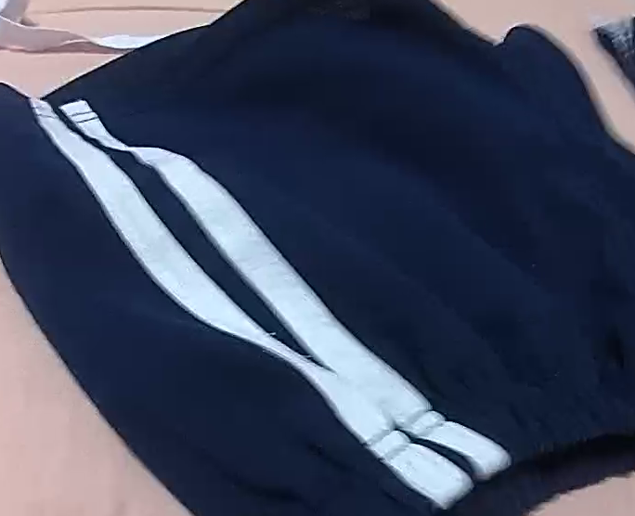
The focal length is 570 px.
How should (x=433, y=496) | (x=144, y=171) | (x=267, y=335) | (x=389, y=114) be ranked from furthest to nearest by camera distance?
(x=389, y=114) → (x=144, y=171) → (x=267, y=335) → (x=433, y=496)

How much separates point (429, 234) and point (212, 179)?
2.83 inches

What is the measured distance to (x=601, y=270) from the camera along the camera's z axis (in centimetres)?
19.3

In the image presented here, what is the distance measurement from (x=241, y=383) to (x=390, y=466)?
42 millimetres

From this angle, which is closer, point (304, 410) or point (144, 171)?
point (304, 410)

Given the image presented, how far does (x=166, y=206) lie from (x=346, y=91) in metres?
0.081

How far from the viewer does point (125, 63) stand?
0.219 meters

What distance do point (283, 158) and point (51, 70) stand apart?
138mm

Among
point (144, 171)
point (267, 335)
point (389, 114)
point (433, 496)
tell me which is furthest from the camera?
point (389, 114)

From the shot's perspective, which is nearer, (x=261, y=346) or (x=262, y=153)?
(x=261, y=346)

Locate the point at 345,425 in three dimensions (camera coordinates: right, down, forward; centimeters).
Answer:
(0.7, 4.1, 13.4)

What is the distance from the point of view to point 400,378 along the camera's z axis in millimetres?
151

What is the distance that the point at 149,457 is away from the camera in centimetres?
13.6

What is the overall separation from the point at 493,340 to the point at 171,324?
95 millimetres

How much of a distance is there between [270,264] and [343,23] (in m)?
0.109

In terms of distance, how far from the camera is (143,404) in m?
0.138

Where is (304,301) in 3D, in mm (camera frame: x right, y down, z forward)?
(-3, 12, 159)

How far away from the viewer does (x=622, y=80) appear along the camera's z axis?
1.359 ft

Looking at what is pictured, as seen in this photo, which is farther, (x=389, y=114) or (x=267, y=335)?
(x=389, y=114)

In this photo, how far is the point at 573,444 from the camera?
0.516 ft

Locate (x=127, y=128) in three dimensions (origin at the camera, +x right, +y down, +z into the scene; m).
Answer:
(-0.068, -0.050, 0.198)

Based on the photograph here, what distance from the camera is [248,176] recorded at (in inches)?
7.30

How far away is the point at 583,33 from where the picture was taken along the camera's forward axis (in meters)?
0.460
